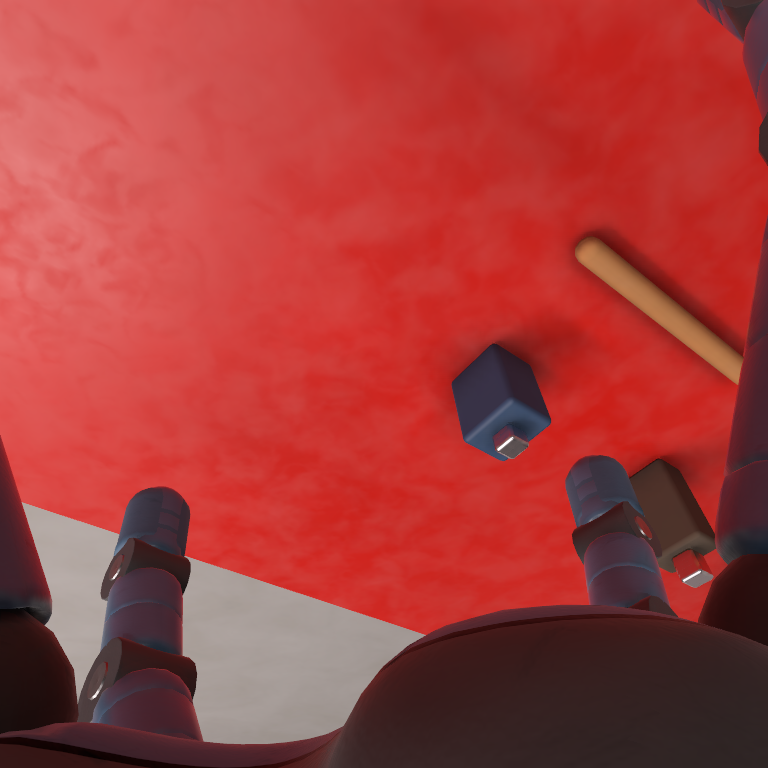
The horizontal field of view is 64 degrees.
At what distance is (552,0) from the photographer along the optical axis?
37.7 centimetres

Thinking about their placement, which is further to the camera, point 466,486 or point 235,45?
point 466,486

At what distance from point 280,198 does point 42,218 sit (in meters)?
0.172

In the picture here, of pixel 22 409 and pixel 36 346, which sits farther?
pixel 22 409

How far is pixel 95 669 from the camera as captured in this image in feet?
0.526

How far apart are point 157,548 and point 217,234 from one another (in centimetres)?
31.8

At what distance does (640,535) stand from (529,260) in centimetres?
34.1

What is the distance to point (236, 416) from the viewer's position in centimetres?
58.6

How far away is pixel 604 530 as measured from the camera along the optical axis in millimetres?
193

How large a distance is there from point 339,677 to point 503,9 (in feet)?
9.628

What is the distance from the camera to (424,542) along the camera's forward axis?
0.737 metres

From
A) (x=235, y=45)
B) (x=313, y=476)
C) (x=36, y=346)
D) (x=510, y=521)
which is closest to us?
(x=235, y=45)

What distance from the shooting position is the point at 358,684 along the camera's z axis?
2.899m

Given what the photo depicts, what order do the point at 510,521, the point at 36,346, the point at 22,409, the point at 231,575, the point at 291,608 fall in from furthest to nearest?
the point at 291,608
the point at 231,575
the point at 510,521
the point at 22,409
the point at 36,346

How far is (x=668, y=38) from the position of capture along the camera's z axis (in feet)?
1.297

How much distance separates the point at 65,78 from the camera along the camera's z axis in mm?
389

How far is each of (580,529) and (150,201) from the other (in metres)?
0.380

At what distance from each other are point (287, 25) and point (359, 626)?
2488mm

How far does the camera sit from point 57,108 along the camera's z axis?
0.400 m

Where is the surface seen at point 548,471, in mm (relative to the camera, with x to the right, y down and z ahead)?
(177, 94, 666)

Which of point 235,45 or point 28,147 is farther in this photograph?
point 28,147

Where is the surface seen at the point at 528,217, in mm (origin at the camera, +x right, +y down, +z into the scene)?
(110, -126, 470)

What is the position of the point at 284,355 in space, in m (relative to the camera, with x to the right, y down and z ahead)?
(-0.087, -0.025, 0.542)
